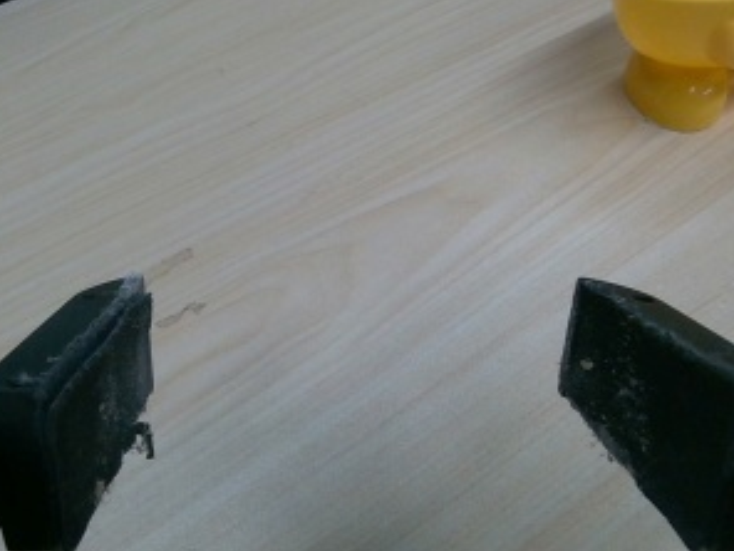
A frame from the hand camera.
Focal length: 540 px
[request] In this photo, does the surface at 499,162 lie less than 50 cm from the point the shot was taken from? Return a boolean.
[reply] true
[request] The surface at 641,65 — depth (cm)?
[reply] It's 23.6 cm away.
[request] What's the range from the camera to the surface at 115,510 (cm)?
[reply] Depth: 15.9 cm.
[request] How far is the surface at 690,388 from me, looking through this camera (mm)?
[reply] 76 mm, roughly.
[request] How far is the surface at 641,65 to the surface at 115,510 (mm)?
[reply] Somewhere around 261 mm.
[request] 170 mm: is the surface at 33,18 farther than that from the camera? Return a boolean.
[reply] true
